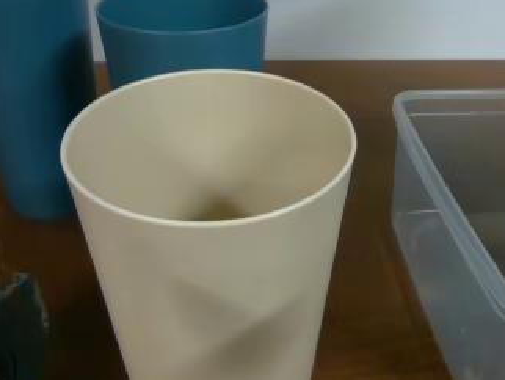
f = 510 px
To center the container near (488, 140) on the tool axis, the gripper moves 135 millimeters right and 99 millimeters down.
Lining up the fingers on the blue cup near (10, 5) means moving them 158 millimeters left and 6 millimeters up.
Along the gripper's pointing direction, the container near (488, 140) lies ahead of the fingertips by 245 millimeters.
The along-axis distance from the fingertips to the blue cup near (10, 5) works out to 207 millimeters.
